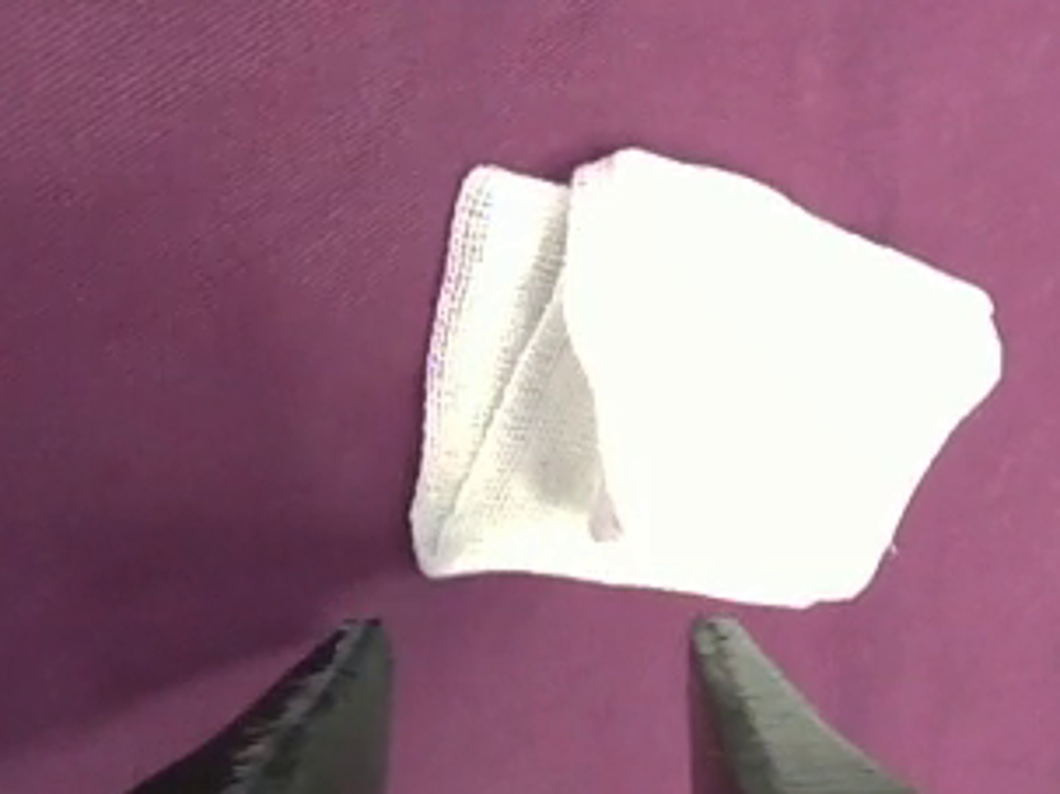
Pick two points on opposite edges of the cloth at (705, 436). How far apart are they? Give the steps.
Physical size ≈ 5.6 cm
Endpoints: (692, 590), (728, 176)
Size in pixels = √((728 − 692)² + (590 − 176)²) = 416 px
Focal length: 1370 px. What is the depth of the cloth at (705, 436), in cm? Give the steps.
Distance = focal length × physical size ÷ size in pixels = 1370 × 5.6 ÷ 416 = 18.4 cm
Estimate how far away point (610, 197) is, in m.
0.16
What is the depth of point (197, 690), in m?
0.15
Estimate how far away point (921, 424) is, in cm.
20.0
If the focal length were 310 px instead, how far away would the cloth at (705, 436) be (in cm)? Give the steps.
Distance = focal length × physical size ÷ size in pixels = 310 × 5.6 ÷ 416 = 4.2 cm
